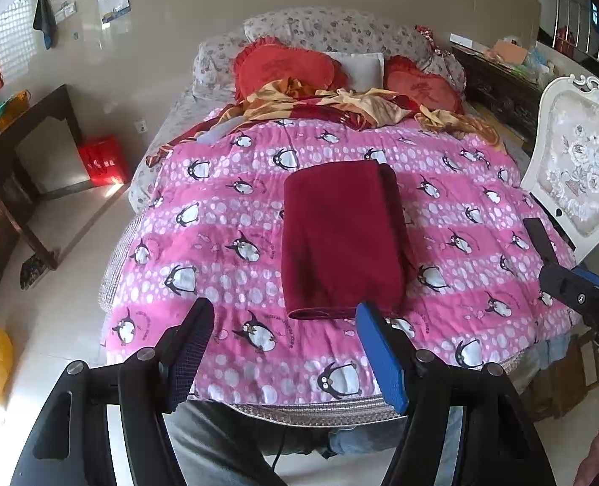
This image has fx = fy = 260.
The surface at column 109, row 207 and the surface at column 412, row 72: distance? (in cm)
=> 176.7
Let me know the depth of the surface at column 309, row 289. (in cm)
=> 32.8
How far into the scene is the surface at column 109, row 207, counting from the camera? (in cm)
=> 124.4
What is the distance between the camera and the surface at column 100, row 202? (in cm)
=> 127.6
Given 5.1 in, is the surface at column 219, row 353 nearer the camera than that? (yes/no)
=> No
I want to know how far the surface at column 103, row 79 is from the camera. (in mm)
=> 946
